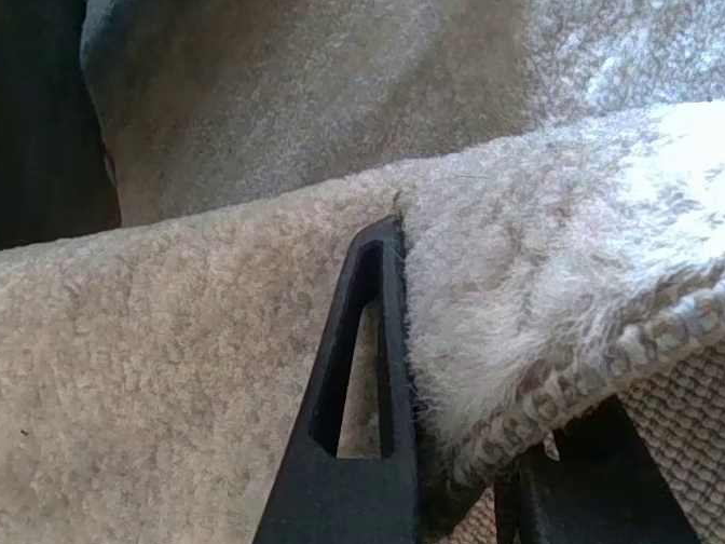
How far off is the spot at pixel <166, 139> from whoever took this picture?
Looks like 45.1cm.
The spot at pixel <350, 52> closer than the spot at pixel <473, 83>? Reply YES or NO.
NO.
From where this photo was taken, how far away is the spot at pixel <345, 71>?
That's 30.0cm.
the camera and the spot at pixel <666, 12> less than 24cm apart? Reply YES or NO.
YES.
